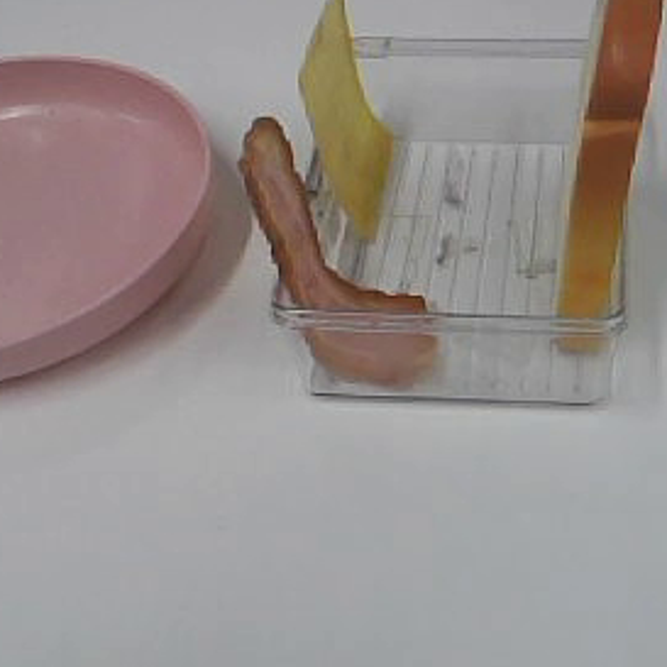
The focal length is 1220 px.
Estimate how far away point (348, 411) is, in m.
0.48
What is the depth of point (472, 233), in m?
0.55
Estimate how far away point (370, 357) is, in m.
0.47
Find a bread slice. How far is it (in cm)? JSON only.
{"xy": [626, 25], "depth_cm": 42.0}
